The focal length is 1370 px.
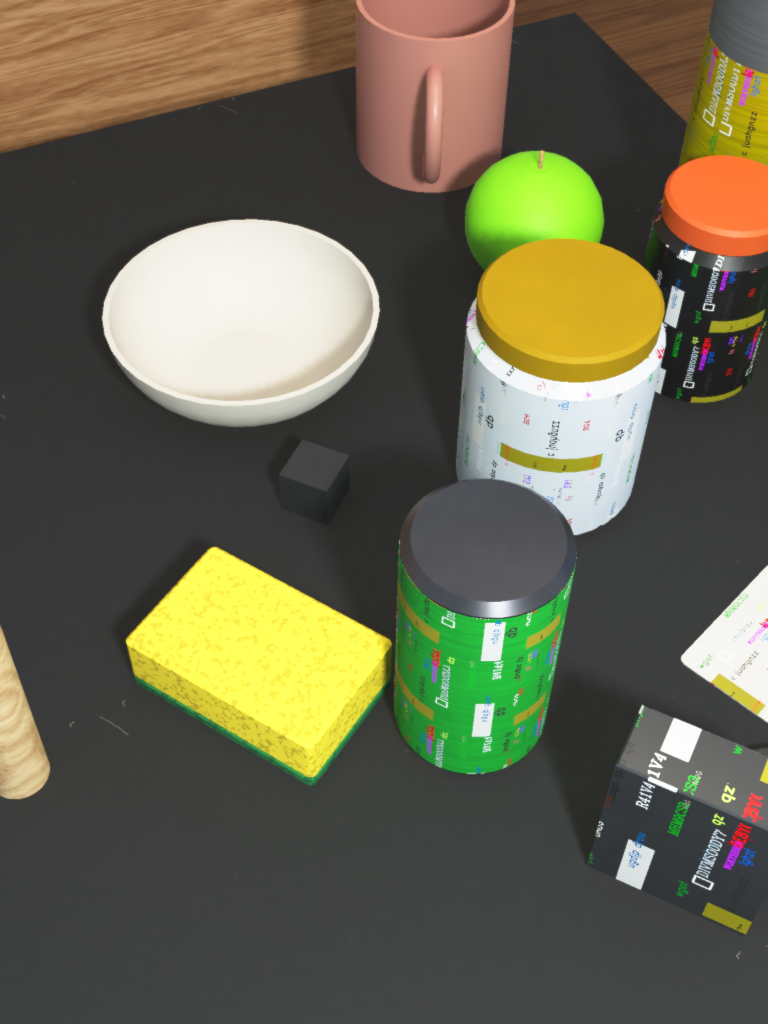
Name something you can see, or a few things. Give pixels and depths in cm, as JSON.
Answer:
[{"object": "can", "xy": [479, 622], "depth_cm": 49.0}, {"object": "box", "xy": [688, 821], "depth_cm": 49.4}]

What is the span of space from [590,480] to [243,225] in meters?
0.25

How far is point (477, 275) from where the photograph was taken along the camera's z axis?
0.79 m

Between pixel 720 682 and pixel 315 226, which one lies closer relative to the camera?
pixel 720 682

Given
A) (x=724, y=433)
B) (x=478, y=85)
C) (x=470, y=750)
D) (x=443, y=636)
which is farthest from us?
(x=478, y=85)

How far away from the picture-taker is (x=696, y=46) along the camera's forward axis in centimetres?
214.5

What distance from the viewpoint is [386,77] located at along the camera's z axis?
30.85 inches

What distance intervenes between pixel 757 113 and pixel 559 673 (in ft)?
0.96

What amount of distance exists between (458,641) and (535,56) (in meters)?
0.56

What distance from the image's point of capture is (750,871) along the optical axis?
0.50 metres

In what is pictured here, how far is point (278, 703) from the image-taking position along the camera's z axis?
562mm

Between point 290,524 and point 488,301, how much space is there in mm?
152

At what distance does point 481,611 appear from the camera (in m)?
0.49

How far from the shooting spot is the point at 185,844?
55.8 cm

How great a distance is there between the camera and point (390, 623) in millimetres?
629

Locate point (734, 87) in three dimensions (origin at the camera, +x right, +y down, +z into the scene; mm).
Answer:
(171, -207, 668)

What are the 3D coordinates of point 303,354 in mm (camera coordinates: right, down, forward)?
(-43, -85, 736)

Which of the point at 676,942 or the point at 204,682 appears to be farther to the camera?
the point at 204,682
